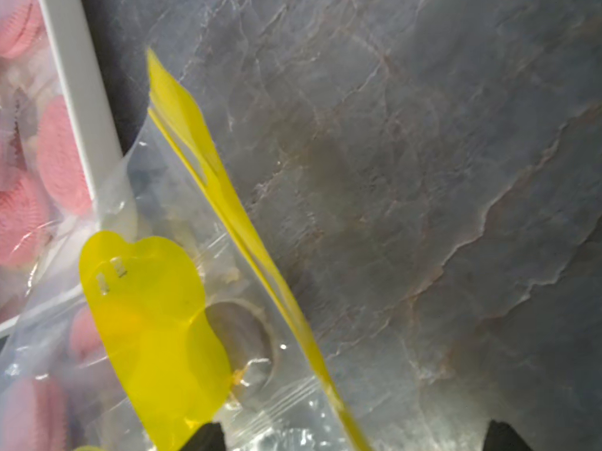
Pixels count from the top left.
[request] Which side of the pink cookie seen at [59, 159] is its far side from the gripper, left or right, as the camera sees it?
[reply] Left
[request] Because of the pink cookie, which side of the frame is the risky lane, right or left?
[reply] Left
